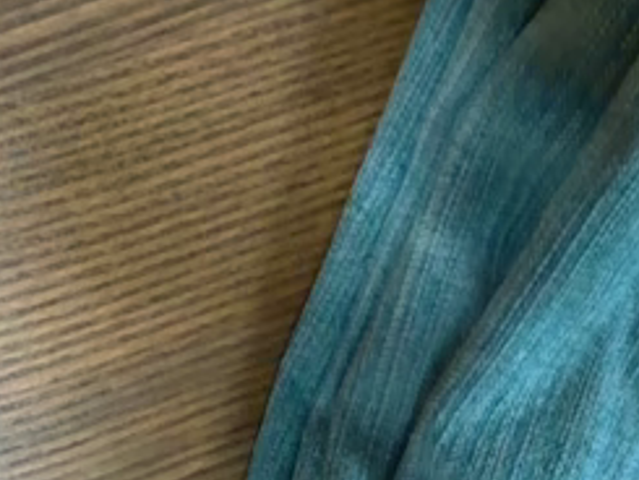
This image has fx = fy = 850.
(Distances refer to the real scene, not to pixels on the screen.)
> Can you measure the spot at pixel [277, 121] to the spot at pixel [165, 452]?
2 inches
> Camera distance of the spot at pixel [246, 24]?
4 inches
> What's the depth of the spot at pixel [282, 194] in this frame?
5 inches
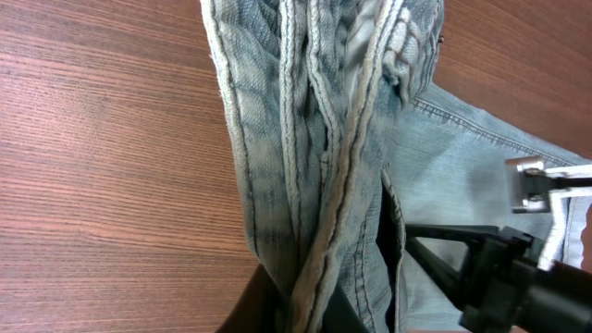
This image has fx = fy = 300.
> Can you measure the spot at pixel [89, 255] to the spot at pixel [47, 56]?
5 inches
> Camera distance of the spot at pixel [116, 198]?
8 inches
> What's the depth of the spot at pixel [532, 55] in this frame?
13 inches
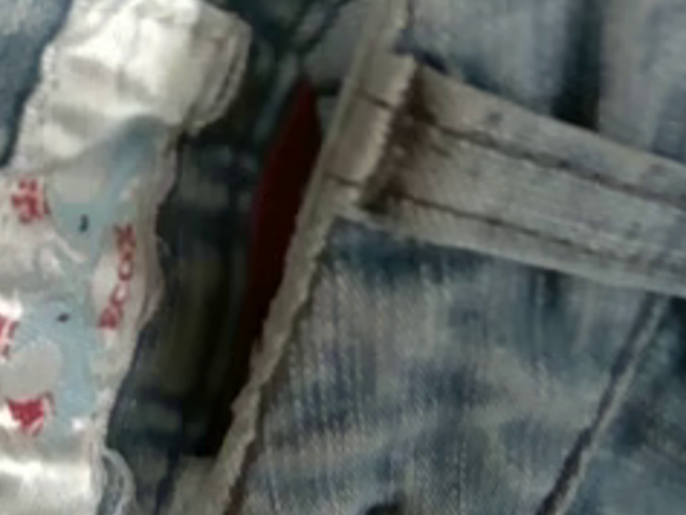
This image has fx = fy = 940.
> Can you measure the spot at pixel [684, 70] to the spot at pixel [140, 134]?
3 inches
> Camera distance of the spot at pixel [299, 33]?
4 inches
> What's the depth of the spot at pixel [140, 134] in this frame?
4 inches
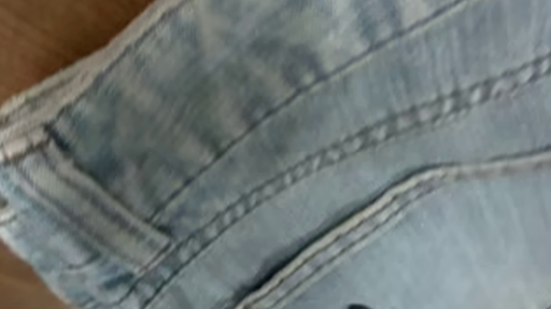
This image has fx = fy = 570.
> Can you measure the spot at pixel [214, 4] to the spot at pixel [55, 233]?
2 inches
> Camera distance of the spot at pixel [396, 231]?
7 inches
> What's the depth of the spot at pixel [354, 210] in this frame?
7 inches
